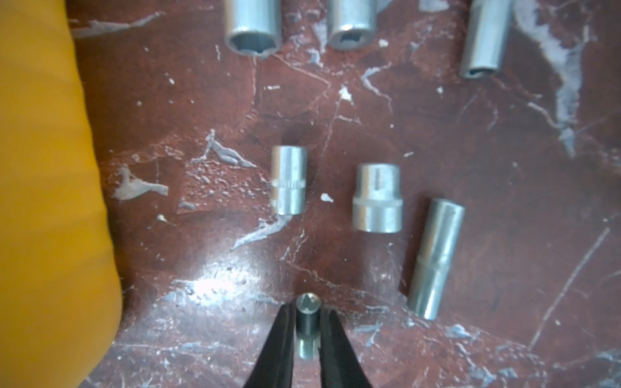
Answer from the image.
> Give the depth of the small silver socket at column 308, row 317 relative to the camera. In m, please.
Roughly 0.093 metres from the viewpoint.
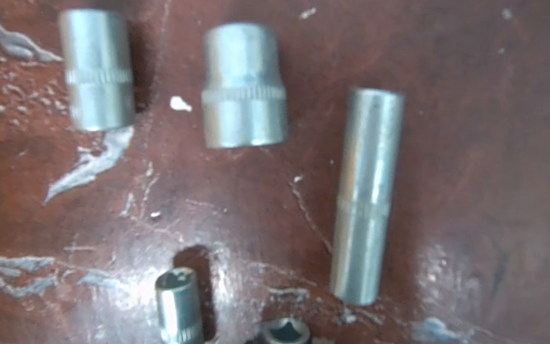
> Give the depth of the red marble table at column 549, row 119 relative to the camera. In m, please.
Roughly 0.079 metres from the viewpoint.
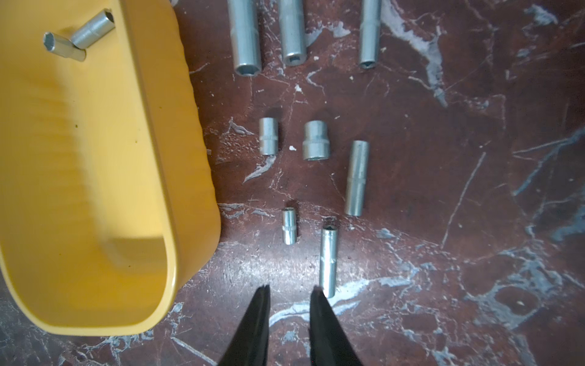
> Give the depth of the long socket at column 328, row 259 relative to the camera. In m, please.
Roughly 0.146 metres from the viewpoint.
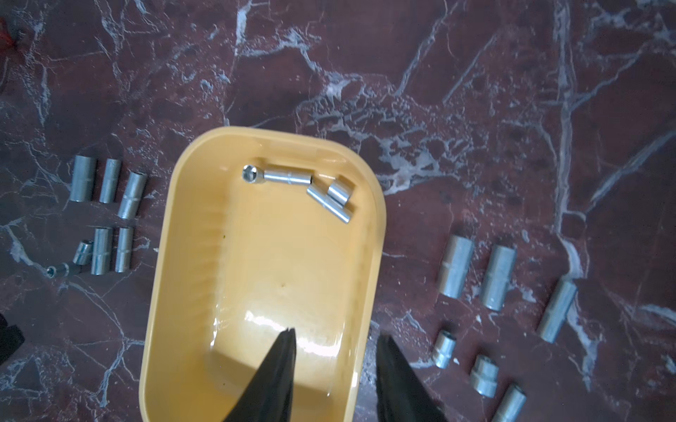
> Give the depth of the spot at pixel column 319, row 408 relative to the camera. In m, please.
Roughly 0.219 metres from the viewpoint.
